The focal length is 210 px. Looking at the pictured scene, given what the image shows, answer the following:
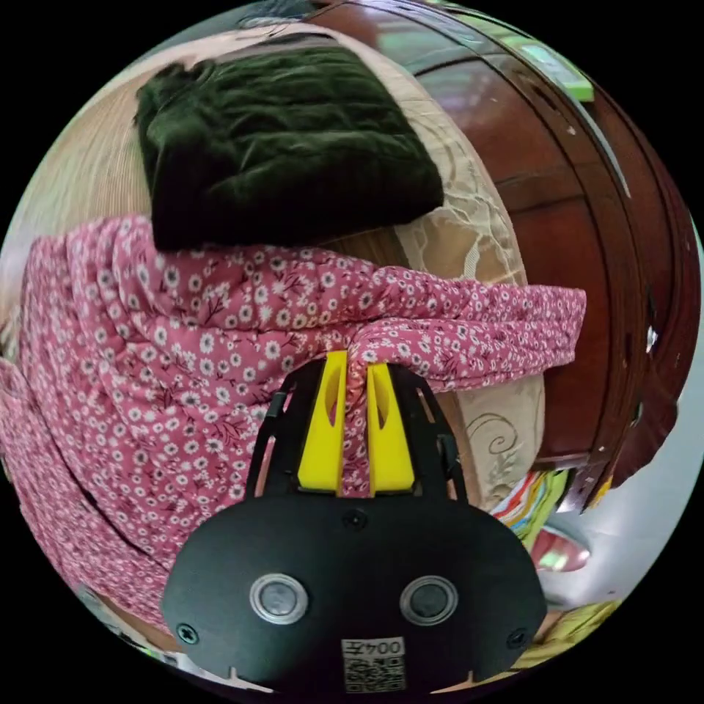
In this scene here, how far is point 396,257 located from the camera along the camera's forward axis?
233 mm

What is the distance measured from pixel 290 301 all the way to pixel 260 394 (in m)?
0.068

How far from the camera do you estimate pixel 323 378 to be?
0.100 metres

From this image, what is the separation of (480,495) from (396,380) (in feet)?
1.746

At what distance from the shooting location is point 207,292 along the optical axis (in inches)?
4.17

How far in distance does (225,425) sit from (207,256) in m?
0.116

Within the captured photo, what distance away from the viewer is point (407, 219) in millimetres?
212

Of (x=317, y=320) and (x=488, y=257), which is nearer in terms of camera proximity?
(x=317, y=320)

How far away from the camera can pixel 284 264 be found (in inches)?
5.29

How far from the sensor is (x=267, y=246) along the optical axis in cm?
13.0

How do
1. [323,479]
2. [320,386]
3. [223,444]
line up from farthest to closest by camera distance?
[223,444]
[320,386]
[323,479]

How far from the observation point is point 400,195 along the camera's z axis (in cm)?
16.3

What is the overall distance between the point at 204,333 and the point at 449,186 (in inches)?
13.55

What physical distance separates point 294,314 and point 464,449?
37.9 cm

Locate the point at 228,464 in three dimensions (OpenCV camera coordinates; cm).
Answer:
(-10.1, 8.4, 13.5)

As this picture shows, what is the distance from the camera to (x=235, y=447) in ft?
0.437

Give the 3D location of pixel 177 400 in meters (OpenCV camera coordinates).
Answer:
(-0.126, 0.030, 0.113)

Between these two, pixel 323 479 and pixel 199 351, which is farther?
pixel 199 351

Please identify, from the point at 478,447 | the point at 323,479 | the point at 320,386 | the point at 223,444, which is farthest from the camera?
the point at 478,447

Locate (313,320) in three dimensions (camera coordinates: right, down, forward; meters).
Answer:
(-0.030, -0.027, 0.146)

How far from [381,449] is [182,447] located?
0.149 meters

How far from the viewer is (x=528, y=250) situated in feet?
0.811
